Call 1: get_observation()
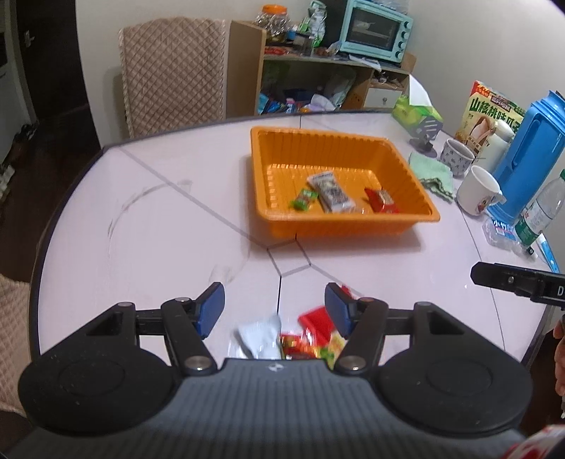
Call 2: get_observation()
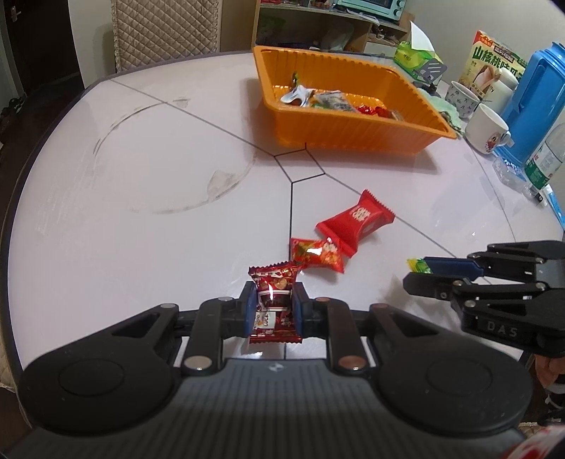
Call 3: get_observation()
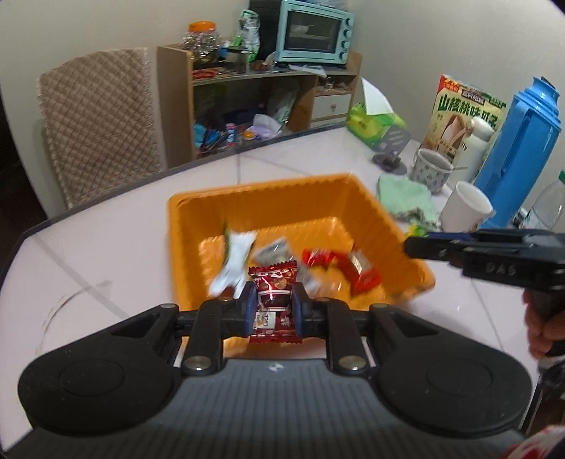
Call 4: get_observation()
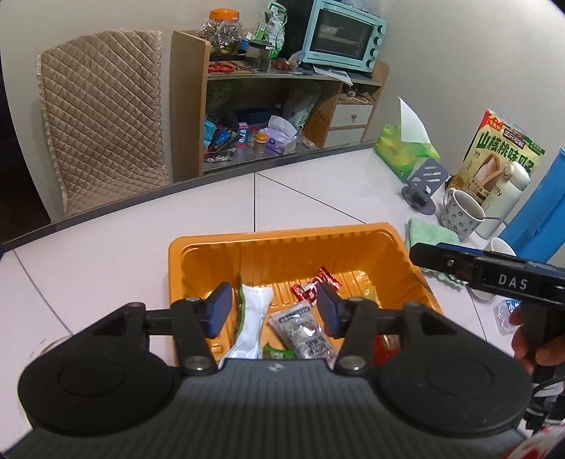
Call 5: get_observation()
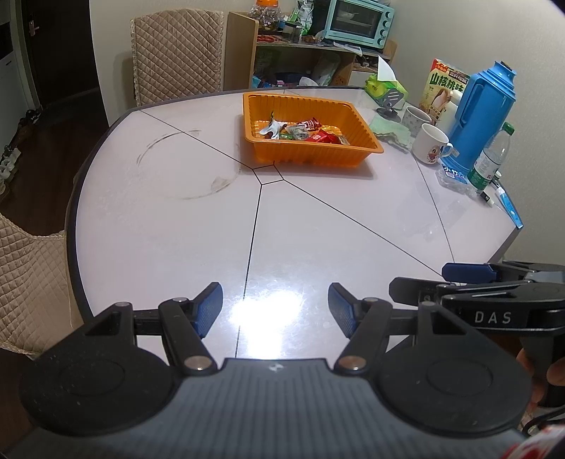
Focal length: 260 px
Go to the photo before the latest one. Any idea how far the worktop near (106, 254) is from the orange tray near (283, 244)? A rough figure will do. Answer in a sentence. I get 231mm.
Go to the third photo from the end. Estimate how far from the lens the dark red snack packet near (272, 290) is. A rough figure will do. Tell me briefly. Close to 156mm.
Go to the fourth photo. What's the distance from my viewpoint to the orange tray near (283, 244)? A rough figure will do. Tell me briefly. Around 284mm.
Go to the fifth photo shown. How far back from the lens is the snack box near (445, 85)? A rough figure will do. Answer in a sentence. It's about 650mm away.
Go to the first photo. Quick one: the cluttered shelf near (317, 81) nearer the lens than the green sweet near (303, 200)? no
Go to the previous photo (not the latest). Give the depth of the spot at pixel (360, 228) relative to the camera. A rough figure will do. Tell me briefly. Somewhere near 314mm.
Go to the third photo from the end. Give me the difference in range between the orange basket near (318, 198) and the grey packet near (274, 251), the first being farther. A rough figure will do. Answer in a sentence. It's 62mm farther away.
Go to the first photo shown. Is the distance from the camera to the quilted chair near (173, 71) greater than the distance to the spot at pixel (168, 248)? yes
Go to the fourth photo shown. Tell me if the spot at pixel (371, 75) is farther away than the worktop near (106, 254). yes
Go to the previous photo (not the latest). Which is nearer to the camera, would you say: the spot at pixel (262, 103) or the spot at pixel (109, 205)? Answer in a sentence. It's the spot at pixel (109, 205).
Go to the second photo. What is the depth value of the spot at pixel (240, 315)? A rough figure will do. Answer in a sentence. The depth is 101mm.
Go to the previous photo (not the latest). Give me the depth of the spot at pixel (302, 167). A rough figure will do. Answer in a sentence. That's 504mm.
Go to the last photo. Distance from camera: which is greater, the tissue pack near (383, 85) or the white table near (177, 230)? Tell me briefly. the tissue pack
